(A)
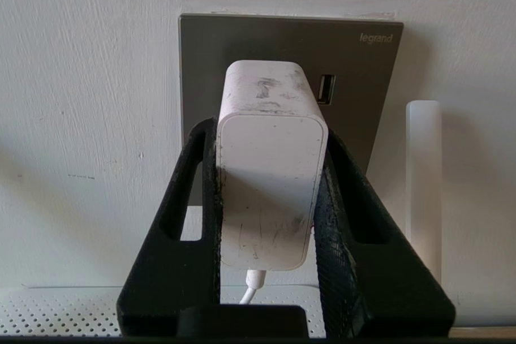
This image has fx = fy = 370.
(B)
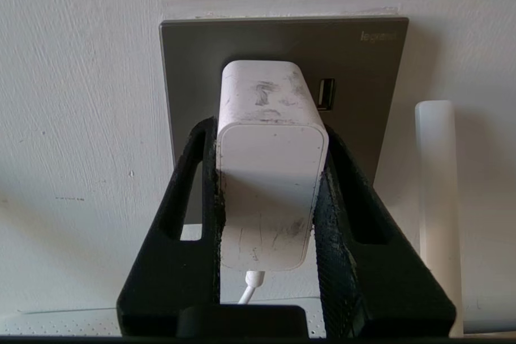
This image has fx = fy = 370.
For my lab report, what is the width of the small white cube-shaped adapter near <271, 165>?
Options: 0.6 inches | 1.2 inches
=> 1.2 inches
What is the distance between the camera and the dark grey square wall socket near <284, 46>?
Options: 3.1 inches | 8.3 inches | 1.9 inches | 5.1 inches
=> 5.1 inches
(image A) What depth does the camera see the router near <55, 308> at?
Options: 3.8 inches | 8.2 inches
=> 8.2 inches
